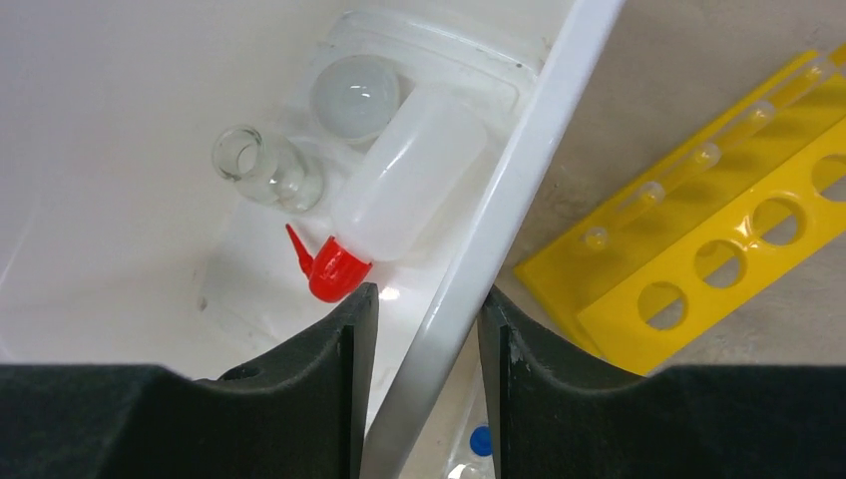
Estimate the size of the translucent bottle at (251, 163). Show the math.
Actual size ≈ 7.8 cm
Endpoints: (213, 153), (322, 184)
Size in the image = √((322 - 213)² + (184 - 153)²) = 113 px
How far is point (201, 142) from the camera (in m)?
0.275
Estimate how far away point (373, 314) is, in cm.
13.4
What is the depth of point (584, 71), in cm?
12.7
